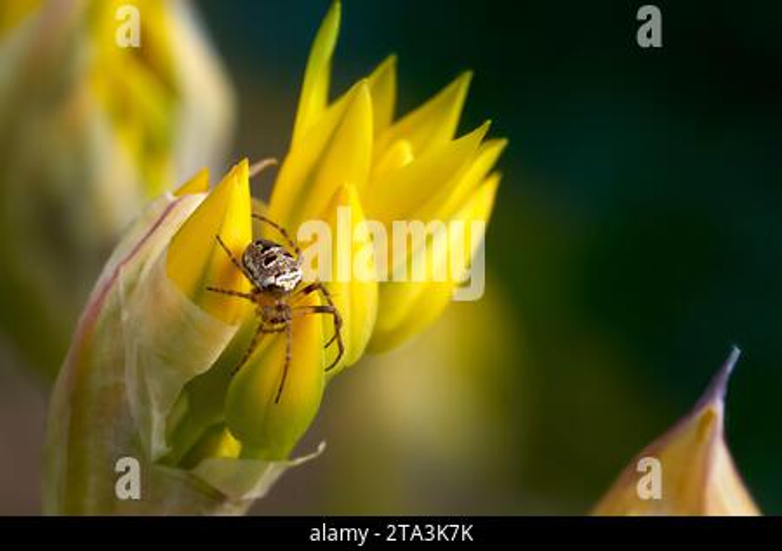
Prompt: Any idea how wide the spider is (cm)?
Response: 0.7cm.

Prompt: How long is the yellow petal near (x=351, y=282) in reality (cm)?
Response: 1.1cm.

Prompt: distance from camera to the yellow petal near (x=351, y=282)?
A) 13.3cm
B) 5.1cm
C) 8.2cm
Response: A)

